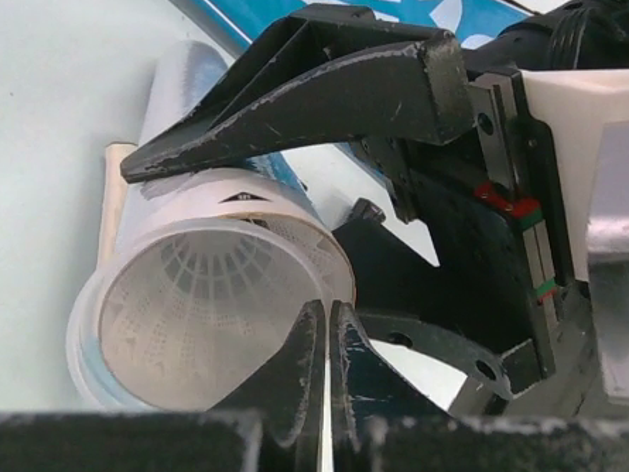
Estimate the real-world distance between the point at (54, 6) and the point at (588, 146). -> 53.3 cm
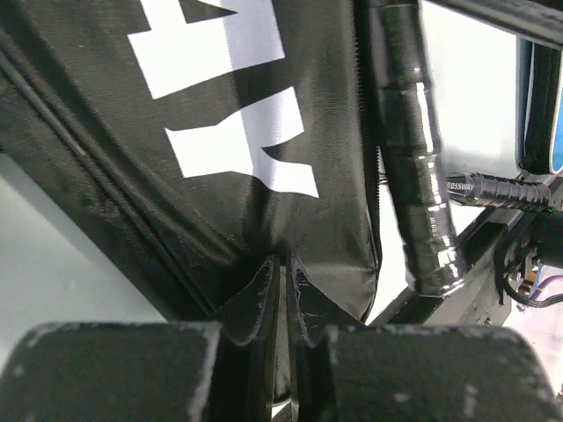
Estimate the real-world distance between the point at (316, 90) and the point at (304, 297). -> 8.2 cm
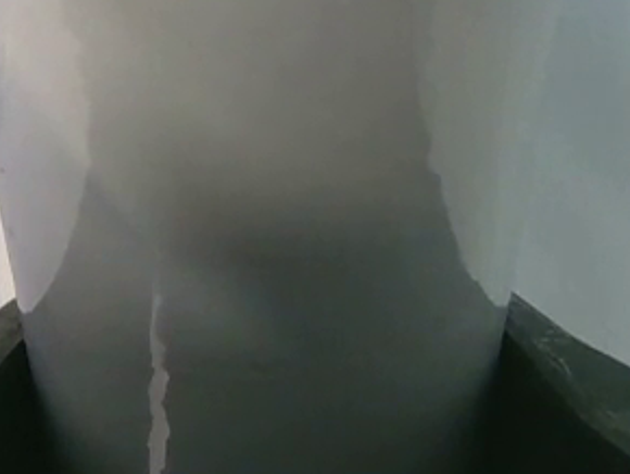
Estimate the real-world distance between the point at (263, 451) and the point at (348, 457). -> 0.9 cm
